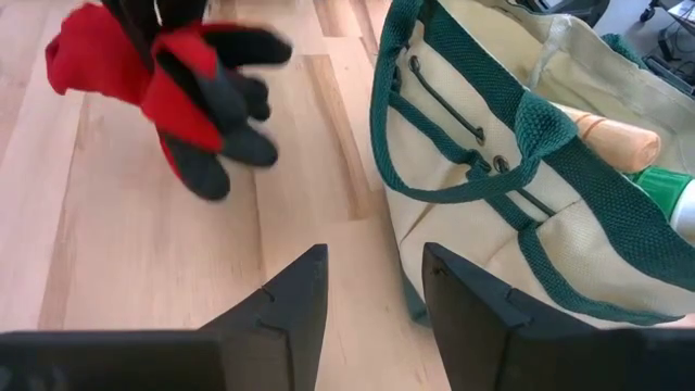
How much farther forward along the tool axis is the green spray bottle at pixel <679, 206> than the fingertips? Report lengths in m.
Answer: approximately 0.040m
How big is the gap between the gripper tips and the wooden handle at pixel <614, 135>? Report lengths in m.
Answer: approximately 0.105m
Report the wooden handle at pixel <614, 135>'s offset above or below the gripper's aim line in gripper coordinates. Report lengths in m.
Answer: up: 0.031m
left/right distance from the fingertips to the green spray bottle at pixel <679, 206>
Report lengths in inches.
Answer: right: 5.1in
